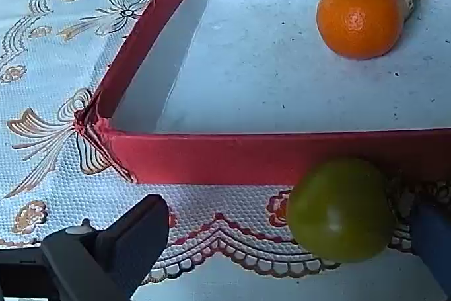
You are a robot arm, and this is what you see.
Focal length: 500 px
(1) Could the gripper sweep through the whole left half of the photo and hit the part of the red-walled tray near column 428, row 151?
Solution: no
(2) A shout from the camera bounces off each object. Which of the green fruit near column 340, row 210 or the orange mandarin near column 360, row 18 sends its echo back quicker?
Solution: the green fruit
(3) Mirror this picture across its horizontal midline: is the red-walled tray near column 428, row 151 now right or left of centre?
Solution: right
